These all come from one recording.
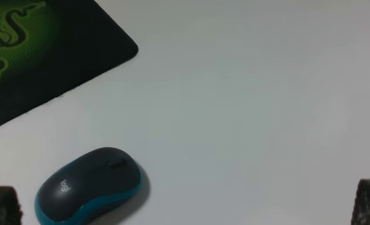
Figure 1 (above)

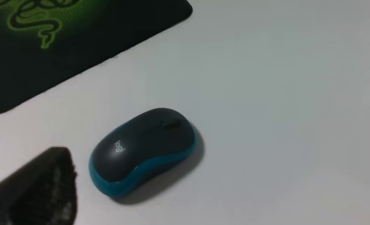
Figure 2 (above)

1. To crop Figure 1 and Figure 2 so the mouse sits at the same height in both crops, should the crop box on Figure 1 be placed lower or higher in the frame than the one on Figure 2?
Lower.
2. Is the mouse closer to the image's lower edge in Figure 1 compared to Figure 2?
Yes.
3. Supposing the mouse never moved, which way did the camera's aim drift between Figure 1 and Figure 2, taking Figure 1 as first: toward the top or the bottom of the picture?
The bottom.
